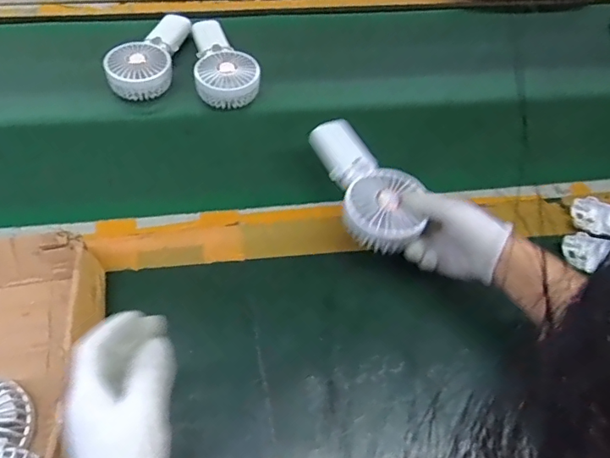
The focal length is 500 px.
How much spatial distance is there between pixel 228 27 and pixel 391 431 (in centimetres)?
61.9

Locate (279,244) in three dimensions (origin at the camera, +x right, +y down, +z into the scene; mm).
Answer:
(-30, 18, 580)

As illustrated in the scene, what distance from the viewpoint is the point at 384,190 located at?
0.530m

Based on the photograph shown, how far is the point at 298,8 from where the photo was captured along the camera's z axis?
33.95 inches

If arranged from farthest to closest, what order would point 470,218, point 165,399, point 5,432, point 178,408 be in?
point 470,218 > point 178,408 > point 5,432 > point 165,399

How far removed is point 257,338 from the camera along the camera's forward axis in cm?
51.8

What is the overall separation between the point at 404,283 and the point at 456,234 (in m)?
0.082

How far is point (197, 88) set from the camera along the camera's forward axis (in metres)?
0.691

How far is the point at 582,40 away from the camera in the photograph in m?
0.907

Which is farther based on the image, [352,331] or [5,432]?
[352,331]

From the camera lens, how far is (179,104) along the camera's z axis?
693 millimetres

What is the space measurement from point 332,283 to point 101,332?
282 mm

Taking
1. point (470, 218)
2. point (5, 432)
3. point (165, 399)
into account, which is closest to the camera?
point (165, 399)

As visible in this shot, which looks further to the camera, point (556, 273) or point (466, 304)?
point (466, 304)

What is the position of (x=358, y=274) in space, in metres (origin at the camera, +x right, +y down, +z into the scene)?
(0.059, 0.051, 0.562)

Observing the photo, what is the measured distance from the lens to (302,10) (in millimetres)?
857

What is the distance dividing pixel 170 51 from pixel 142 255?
1.118ft

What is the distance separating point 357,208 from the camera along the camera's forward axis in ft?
1.717

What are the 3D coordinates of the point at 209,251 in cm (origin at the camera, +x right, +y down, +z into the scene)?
(-10.9, 2.6, 56.5)

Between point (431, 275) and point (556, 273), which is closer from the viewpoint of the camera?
point (556, 273)

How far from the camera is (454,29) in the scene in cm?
91.6

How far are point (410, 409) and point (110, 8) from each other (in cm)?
73.7

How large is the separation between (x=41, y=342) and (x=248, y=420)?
0.217m
